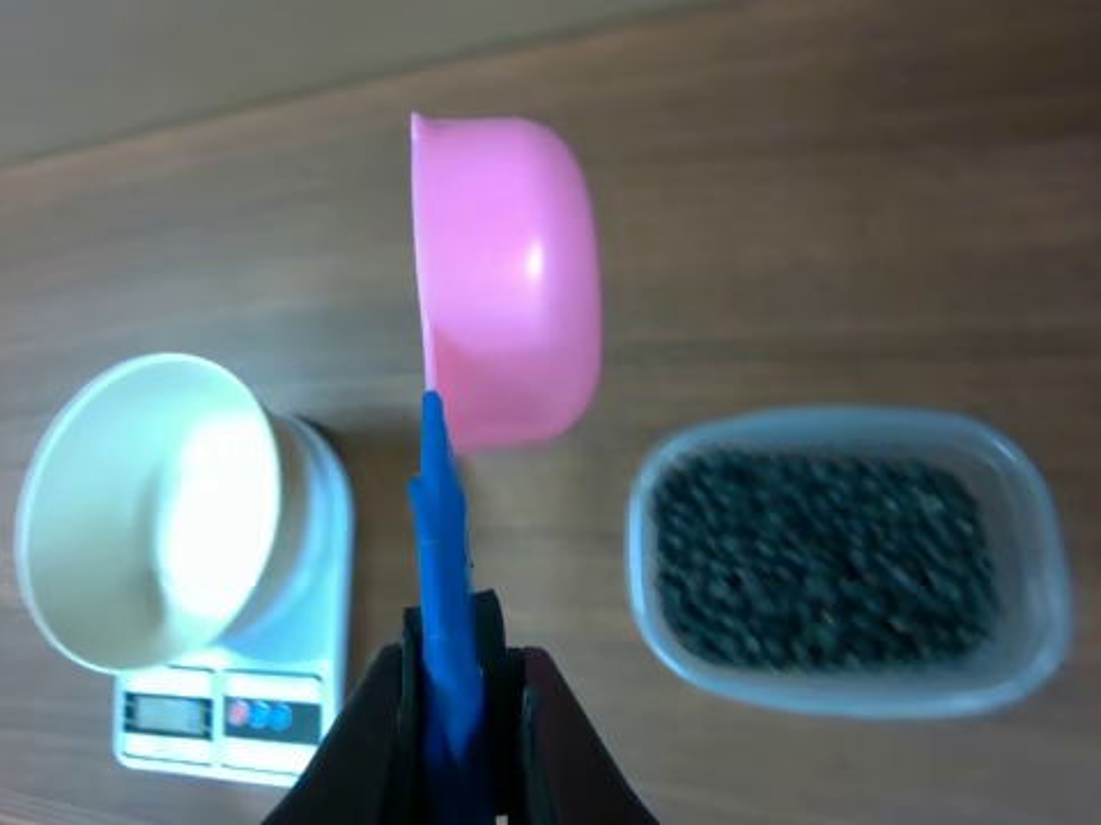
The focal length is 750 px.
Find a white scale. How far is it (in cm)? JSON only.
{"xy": [224, 718], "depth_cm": 43.2}
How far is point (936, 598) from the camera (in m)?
0.316
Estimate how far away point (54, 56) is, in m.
0.535
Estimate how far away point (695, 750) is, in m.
0.365
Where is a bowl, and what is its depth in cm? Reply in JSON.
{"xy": [938, 437], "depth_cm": 30.5}
